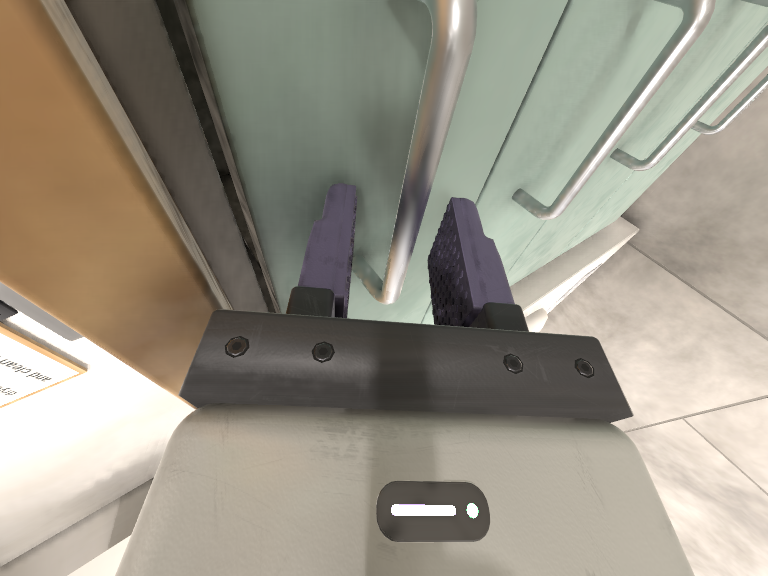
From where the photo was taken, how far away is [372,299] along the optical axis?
0.727ft

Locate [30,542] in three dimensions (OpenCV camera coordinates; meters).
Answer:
(-1.609, 1.158, 1.333)

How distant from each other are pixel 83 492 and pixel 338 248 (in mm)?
1992

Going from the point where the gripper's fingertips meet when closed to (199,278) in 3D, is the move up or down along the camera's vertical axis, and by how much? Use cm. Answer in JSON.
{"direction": "down", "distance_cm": 2.4}

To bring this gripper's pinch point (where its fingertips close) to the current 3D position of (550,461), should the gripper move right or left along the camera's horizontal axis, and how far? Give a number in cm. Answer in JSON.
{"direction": "right", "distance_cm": 2.6}

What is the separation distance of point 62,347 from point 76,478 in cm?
87.5

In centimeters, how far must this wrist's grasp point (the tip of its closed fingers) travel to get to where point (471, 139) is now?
6.8

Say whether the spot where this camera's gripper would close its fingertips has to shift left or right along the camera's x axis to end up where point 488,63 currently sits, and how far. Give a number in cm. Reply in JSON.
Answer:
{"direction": "right", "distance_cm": 3.8}

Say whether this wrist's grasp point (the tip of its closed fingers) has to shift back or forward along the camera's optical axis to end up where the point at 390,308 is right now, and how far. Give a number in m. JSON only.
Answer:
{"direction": "forward", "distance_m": 0.127}

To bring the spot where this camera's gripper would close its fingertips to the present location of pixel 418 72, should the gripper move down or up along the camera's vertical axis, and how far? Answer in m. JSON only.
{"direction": "up", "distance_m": 0.052}

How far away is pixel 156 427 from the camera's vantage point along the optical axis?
1.249 meters

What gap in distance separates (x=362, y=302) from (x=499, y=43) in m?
0.159

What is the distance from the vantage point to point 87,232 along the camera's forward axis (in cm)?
5.5

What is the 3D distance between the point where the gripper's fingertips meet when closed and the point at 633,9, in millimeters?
172

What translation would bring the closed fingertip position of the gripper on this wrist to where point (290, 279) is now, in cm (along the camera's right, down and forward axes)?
(-5.3, 2.2, 2.0)

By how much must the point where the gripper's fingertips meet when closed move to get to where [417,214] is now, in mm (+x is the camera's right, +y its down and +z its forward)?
(6, 1, -25)

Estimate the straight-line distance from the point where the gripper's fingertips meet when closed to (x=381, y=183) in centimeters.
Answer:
2.5

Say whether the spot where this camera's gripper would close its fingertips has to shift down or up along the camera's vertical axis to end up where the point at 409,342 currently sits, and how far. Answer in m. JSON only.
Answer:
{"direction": "down", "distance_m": 0.039}

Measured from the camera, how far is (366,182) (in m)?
0.131

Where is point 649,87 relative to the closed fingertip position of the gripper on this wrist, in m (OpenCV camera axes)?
(0.128, -0.074, 0.019)
